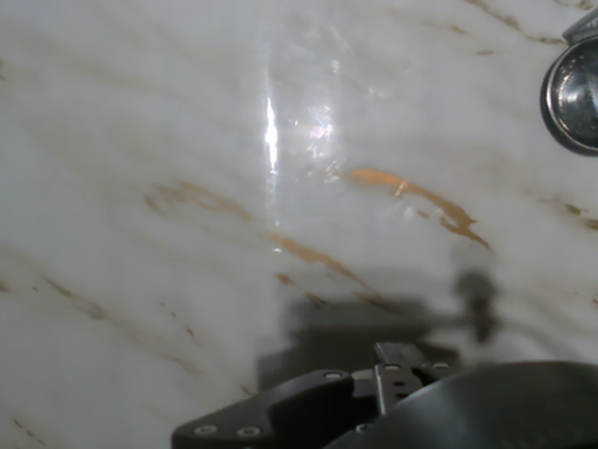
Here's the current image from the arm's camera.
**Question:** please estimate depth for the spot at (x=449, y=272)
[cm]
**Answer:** Approx. 39.8 cm.

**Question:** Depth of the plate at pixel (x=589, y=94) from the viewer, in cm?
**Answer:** Approx. 39.2 cm.

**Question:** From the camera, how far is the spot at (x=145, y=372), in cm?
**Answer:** Approx. 39.8 cm.

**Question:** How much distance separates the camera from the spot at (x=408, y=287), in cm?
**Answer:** Approx. 39.8 cm.

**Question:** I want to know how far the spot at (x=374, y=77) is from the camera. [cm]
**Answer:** Approx. 39.4 cm.

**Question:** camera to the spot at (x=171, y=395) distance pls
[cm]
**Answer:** Approx. 39.8 cm.

